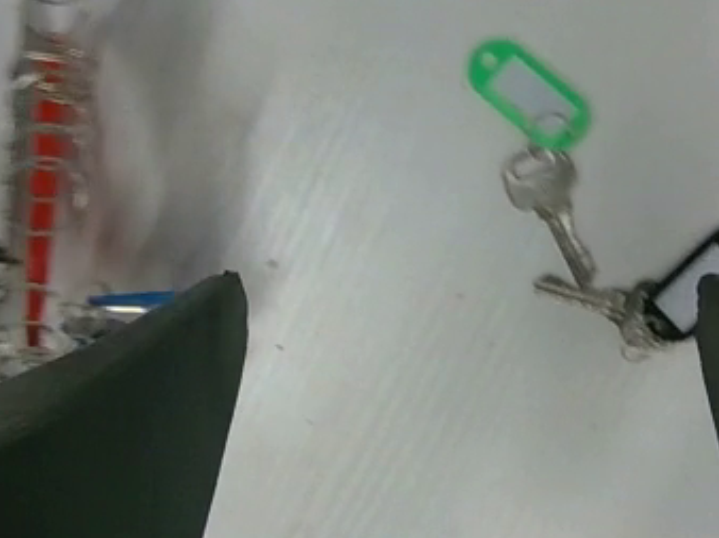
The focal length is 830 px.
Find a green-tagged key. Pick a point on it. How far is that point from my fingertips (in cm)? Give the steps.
Where the fingertips would meet: at (470, 290), depth ≈ 14.9 cm
Green-tagged key: at (507, 75), depth ≈ 29.4 cm
Forward = object depth − fingertip depth = 29.4 − 14.9 = 14.5 cm
Right of the fingertips ≈ 1.1 cm
Down from the fingertips ≈ -6.0 cm
Straight-line distance = √(forward² + right² + down²) = √(14.5² + 1.1² + (-6.0)²) = 15.7 cm
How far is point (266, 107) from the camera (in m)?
0.302
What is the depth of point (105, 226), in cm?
30.7
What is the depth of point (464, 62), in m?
0.296
